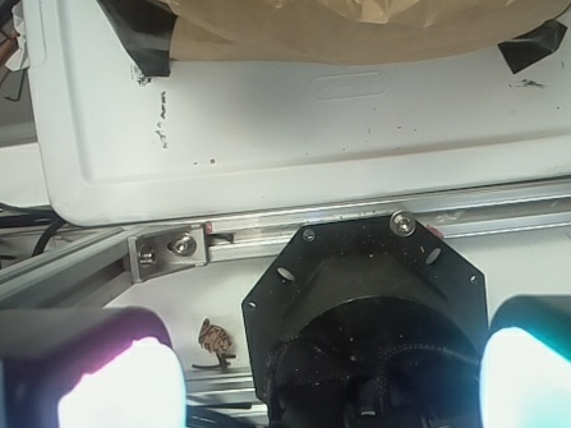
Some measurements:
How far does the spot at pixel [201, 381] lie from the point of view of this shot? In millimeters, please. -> 370 mm.
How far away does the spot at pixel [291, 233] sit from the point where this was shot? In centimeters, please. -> 31.3 cm.
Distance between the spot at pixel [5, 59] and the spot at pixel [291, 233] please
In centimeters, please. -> 33.8 cm.
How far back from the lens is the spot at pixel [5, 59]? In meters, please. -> 0.404 m.
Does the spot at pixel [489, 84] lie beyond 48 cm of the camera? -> No.
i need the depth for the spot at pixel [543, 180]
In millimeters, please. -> 288 mm.
